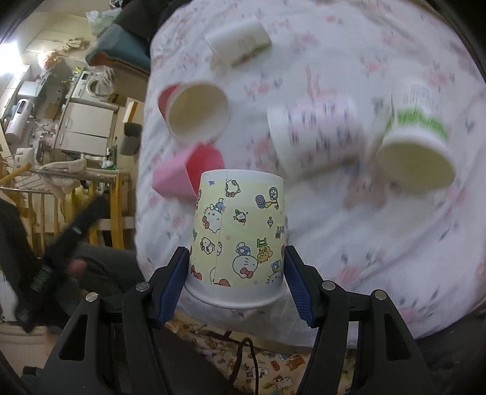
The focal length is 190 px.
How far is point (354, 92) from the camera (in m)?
0.15
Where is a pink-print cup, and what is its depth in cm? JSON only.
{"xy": [194, 110], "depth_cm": 21.9}
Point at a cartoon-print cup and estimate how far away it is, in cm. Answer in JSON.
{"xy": [238, 242], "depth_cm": 9.1}
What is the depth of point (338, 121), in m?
0.11
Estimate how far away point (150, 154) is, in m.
0.32
